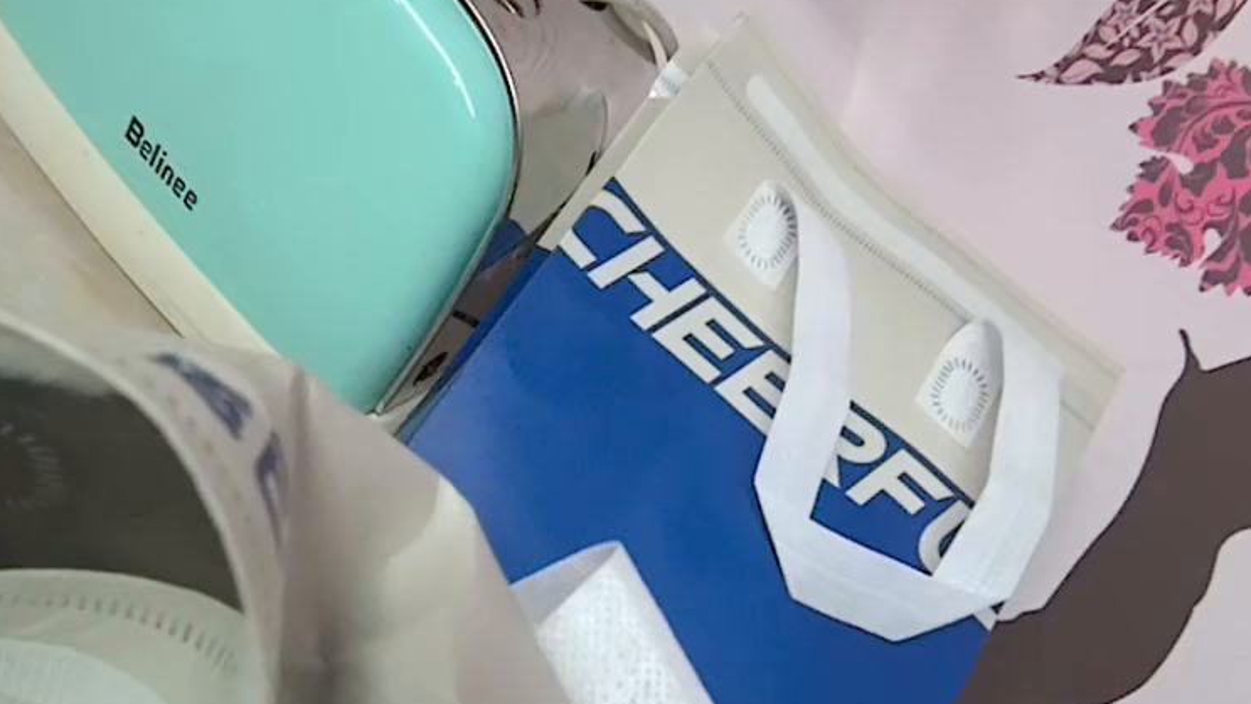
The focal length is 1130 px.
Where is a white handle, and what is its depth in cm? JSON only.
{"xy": [847, 578], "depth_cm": 36.1}
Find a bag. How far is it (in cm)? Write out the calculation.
Pixel: (814, 438)
Endpoints: (509, 296), (971, 665)
Size in the image = √((971 − 509)² + (665 − 296)²) = 591 px
True size ≈ 19.1 cm
Distance from the camera = focal length × true size ÷ size in the image = 1130 × 19.1 ÷ 591 = 36.5 cm
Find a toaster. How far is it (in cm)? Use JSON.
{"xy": [297, 101], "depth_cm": 43.7}
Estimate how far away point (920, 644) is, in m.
0.375
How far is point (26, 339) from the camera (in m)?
0.095
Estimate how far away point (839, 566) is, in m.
0.360
